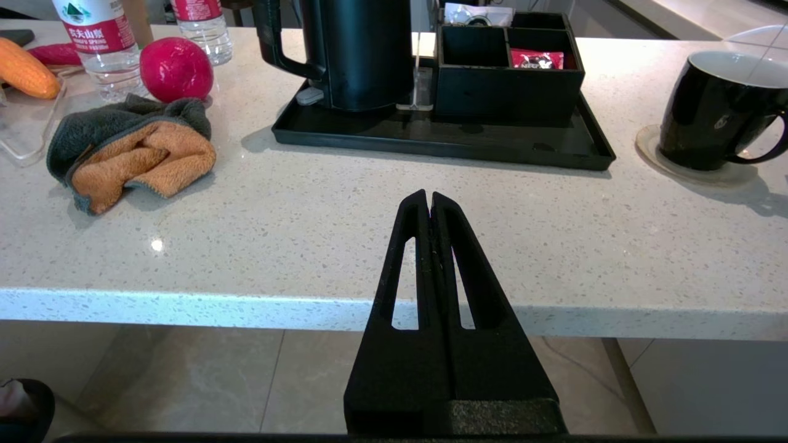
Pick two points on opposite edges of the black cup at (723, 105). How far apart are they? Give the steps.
Physical size ≈ 11.4 cm
Endpoints: (723, 51), (723, 164)
Apparent size = 164 − 51 = 113 px
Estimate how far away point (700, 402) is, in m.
0.820
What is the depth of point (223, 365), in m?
1.168
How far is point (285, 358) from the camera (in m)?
1.185
